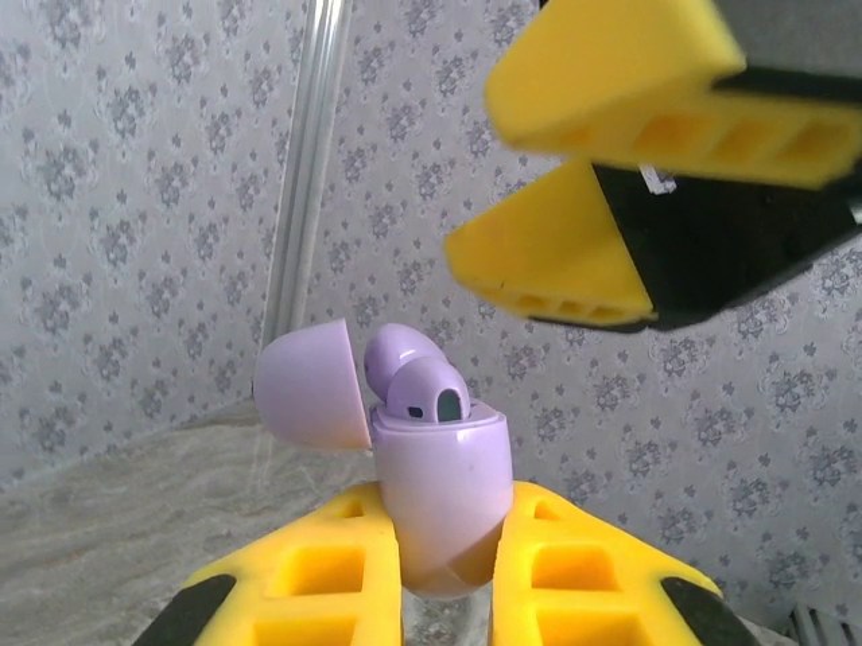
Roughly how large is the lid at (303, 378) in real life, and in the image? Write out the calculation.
True size ≈ 1.8 cm
Edge pixels: (293, 331), (318, 446)
Apparent size = sqrt((318 - 293)^2 + (446 - 331)^2) = 118 px
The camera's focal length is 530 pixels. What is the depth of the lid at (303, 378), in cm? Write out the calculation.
Depth = focal length * true size / apparent size = 530 * 1.8 / 118 = 8.1 cm
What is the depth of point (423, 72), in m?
0.67
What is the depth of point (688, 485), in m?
0.61
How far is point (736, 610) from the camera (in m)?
0.60
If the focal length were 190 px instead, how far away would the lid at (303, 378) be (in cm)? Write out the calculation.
Depth = focal length * true size / apparent size = 190 * 1.8 / 118 = 2.9 cm
